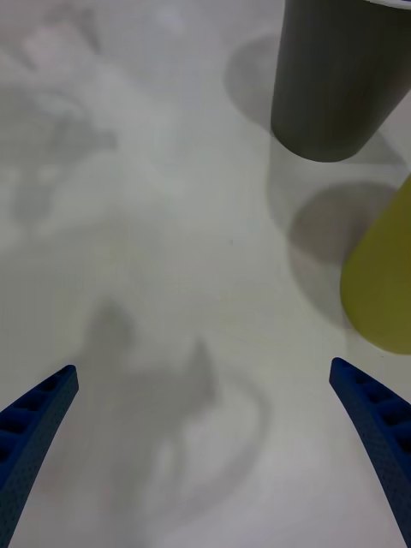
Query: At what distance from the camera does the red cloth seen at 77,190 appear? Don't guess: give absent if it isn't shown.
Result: absent
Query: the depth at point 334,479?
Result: Approximately 14.0in.
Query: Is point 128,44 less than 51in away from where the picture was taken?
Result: Yes.
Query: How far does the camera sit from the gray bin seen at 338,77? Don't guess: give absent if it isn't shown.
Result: Approximately 14.1in.
